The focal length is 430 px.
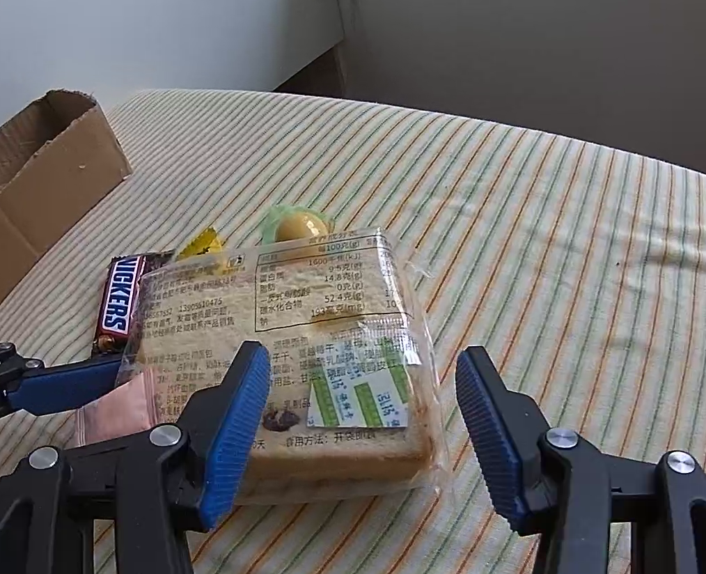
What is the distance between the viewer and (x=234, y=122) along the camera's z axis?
0.990ft

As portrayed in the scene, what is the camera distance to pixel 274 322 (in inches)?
5.38

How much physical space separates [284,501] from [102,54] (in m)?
0.477

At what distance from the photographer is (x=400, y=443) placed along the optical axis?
112mm

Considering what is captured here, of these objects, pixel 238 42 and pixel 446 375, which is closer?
pixel 446 375

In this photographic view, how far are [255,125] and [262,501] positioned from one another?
0.821 feet

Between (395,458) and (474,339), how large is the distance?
2.64 inches

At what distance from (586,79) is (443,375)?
58.0 centimetres

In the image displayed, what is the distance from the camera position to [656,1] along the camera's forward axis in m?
0.359

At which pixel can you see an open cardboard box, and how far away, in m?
(9,216), 0.211 m

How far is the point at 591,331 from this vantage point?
151 mm

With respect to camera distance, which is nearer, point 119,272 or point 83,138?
point 119,272

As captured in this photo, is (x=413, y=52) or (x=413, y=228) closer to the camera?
(x=413, y=228)

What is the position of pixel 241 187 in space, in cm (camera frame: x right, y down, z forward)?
(-6.7, -5.9, 24.5)

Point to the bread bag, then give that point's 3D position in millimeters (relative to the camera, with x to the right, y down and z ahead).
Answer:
[315,334], at (-11, 15, 132)

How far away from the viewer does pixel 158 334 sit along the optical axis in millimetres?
144

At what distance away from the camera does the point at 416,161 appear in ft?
0.757

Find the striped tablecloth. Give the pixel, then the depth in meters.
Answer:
[636, 292], 0.156 meters

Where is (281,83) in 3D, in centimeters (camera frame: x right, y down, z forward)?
(-11.7, -32.5, 63.1)

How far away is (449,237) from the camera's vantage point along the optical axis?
0.636 feet
